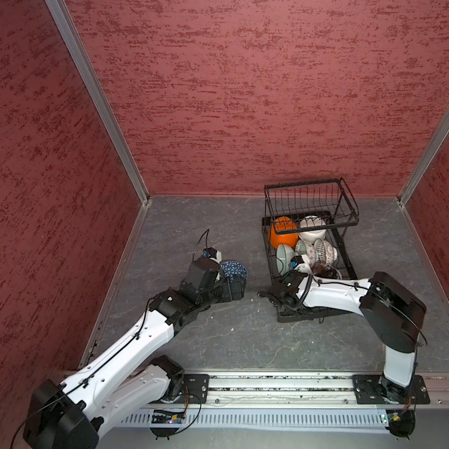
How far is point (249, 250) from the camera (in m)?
1.057
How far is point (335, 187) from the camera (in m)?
0.947
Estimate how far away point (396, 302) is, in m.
0.526
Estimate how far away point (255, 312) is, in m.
0.896
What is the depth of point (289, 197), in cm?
92.4
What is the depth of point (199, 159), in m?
1.116
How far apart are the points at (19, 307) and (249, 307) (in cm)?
59.4
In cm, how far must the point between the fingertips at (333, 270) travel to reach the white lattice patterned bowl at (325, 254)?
8.1
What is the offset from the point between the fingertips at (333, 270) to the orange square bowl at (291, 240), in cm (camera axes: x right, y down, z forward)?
-11.4, -8.3, 15.9
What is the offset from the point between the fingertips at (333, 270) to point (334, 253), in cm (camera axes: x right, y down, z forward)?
2.9, -4.3, 9.7
